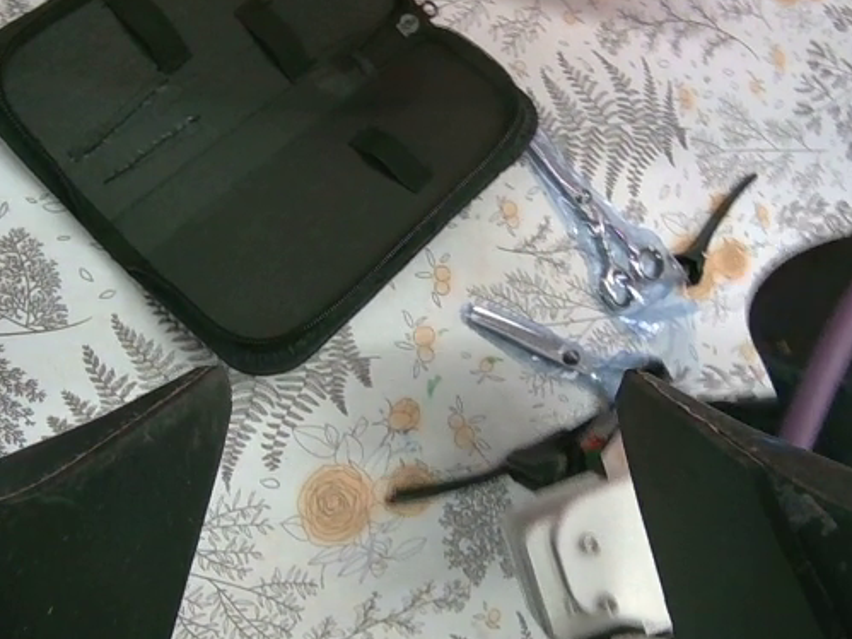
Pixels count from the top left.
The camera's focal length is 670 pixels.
Left or right: where is the strap at (142,17) relative to the jaws? Tell me briefly.
Answer:
Easy: left.
Is the large black pouch at (245,106) positioned to the left or right of the gripper in this frame? Tell me briefly.
Answer:
From what I can see, left.
Given the gripper's current pointing direction, how far ahead of the fingertips is the large black pouch at (245,106)? Answer in a sentence.
Answer:
The large black pouch at (245,106) is 20.0 centimeters ahead.
